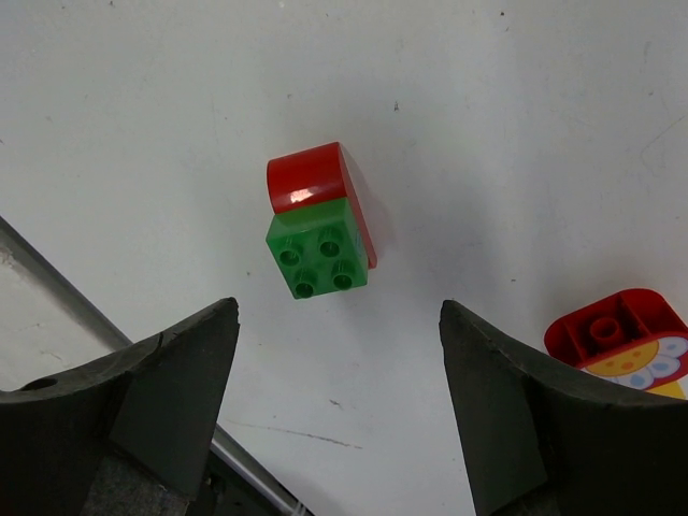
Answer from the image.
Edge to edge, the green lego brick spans 1.3 inches.
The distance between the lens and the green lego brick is 6.3 inches.
